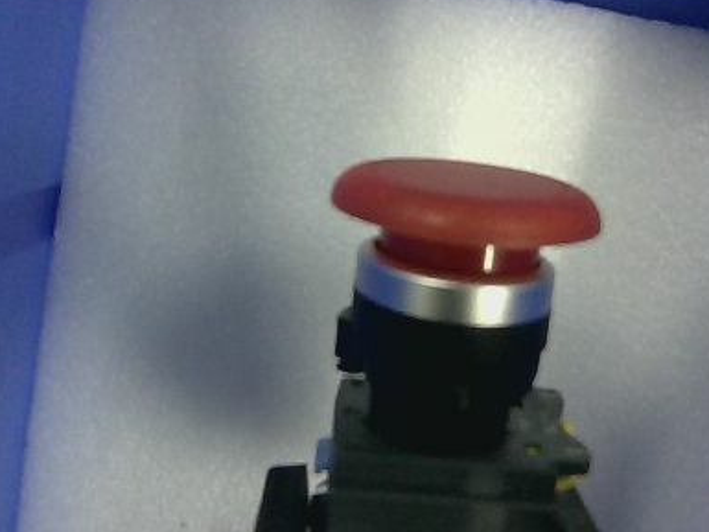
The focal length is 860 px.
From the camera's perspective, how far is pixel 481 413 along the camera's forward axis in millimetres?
128

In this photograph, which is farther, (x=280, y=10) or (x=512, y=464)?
(x=280, y=10)

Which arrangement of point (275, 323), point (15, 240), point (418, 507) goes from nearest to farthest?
point (418, 507), point (15, 240), point (275, 323)

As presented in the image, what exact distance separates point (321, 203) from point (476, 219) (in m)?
0.056

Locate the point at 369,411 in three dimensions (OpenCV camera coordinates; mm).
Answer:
(2, 23, 135)

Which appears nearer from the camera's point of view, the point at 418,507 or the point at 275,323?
the point at 418,507

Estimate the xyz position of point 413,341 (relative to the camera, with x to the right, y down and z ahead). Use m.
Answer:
(0.009, 0.011, 0.127)

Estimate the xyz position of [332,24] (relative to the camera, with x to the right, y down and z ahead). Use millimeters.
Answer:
(-4, -47, 165)

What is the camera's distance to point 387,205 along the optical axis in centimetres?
12.7

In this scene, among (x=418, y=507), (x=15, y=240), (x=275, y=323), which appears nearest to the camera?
(x=418, y=507)

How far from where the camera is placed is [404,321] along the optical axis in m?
0.127

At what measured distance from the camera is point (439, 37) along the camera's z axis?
165 mm

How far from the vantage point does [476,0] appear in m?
0.164

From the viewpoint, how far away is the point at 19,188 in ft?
0.488

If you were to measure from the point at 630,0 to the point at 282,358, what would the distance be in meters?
0.098

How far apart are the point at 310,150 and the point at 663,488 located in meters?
0.102

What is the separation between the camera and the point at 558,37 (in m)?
0.165

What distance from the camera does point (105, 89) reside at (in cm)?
16.6

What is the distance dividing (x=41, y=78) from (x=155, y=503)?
0.091 meters

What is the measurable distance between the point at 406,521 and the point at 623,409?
0.073 m

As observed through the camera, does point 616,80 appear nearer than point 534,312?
No

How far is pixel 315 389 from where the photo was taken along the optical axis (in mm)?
180

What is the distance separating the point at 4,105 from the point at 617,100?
113mm
